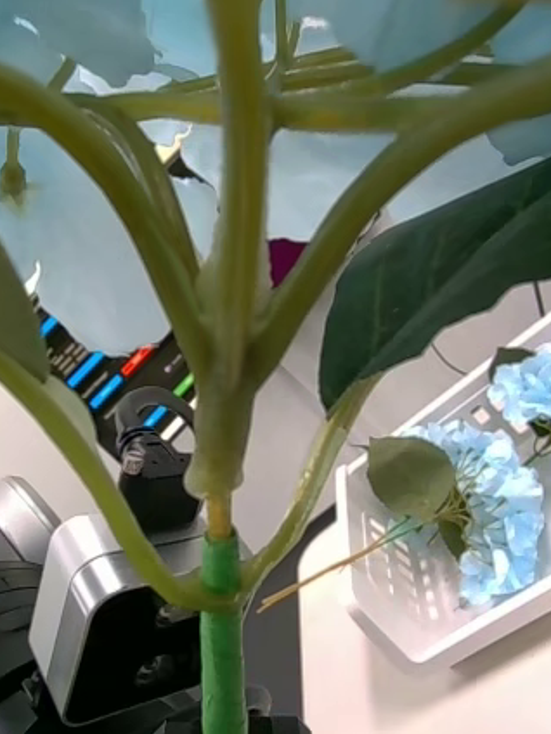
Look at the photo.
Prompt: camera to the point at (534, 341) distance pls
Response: 79.6 centimeters.

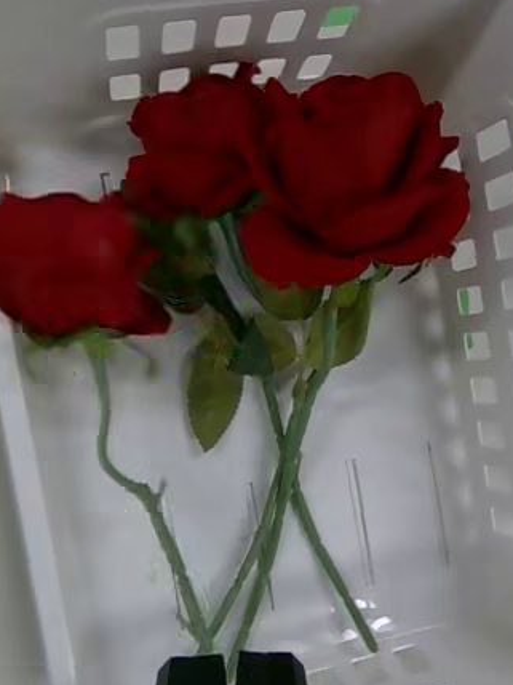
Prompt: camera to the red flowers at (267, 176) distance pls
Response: 25.7 centimeters.

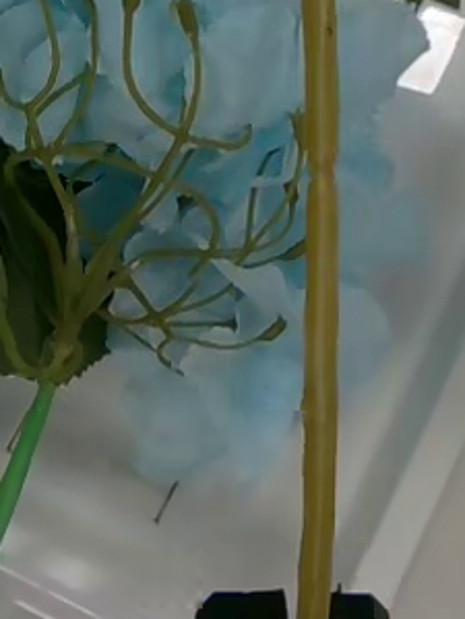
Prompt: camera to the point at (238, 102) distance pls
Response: 18.4 centimeters.

